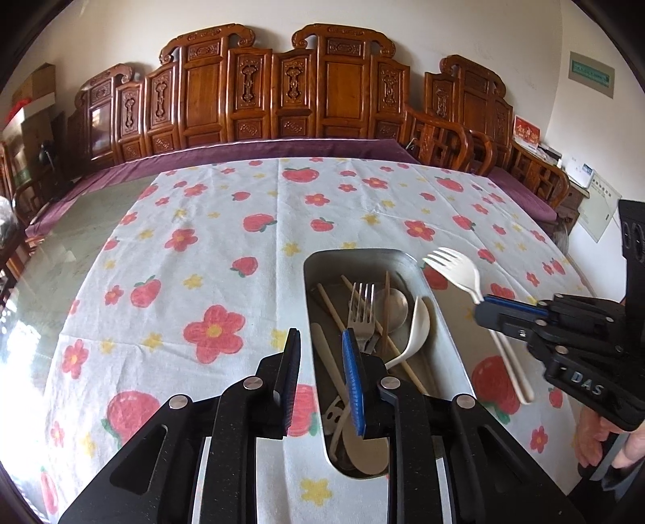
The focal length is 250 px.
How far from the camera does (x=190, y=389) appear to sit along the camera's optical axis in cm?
19.2

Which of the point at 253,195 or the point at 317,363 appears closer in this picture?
the point at 317,363

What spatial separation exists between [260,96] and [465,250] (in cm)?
113.4

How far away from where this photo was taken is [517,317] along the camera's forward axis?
4.61 inches

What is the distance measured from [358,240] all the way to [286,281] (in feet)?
0.42

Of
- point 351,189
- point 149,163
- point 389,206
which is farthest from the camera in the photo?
point 149,163

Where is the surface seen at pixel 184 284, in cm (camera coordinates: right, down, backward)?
(-17.4, 1.3, -27.9)

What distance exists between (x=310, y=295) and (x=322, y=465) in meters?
0.18

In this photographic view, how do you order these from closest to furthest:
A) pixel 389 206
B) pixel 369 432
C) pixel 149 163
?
pixel 369 432, pixel 389 206, pixel 149 163

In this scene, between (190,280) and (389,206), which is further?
(389,206)

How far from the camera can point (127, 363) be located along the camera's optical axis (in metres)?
0.20

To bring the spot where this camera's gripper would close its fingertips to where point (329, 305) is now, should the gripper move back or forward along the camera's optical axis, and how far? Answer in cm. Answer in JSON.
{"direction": "forward", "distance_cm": 13.0}

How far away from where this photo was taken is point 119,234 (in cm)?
34.4

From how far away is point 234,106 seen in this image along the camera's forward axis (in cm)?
94.7

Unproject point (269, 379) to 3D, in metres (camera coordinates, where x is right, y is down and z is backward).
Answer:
(-0.019, 0.038, -0.083)

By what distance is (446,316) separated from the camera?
0.887ft

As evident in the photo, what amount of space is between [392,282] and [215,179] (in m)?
0.44

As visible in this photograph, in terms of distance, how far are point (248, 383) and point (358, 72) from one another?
1347 millimetres

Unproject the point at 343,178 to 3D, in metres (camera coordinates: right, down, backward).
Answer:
(0.046, -0.204, -0.501)

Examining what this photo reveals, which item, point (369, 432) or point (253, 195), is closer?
point (369, 432)

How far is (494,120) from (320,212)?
1.52 meters

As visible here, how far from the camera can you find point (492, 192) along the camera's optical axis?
1.865 feet

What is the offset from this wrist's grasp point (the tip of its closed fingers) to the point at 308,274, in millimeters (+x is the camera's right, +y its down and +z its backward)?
(-13, -35, -121)

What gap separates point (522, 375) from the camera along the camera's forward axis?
20.9 centimetres

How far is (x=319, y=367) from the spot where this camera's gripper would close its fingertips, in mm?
105

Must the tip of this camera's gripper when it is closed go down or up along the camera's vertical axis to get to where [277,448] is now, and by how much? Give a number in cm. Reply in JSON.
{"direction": "down", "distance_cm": 10.9}

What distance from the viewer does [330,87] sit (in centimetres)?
95.5
